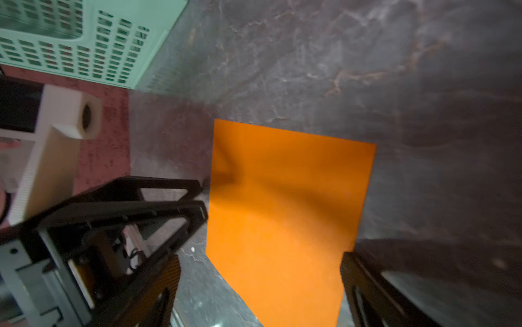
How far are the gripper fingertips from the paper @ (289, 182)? Looks like 5.0 centimetres.
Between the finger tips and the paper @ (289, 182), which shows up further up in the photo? In the photo, the paper @ (289, 182) appears further up.
